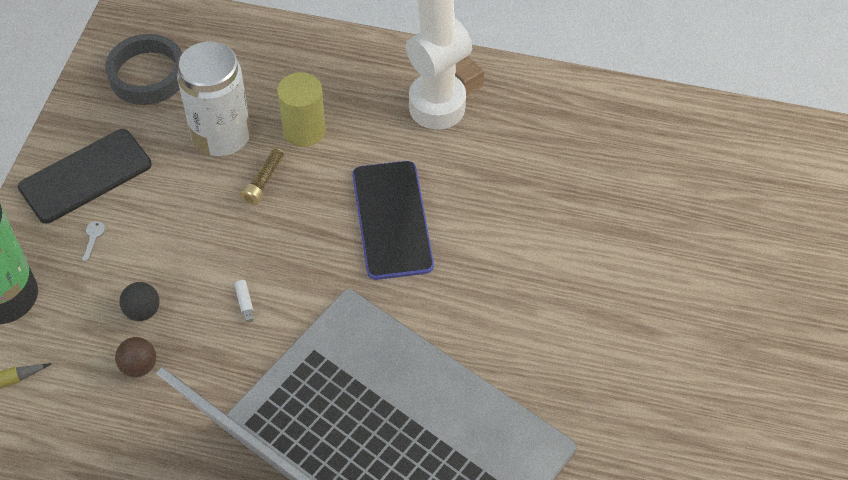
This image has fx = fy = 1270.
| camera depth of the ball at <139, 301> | 4 ft. |
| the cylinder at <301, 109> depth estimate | 5 ft. |
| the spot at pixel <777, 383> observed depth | 4 ft. |
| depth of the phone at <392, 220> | 5 ft. |
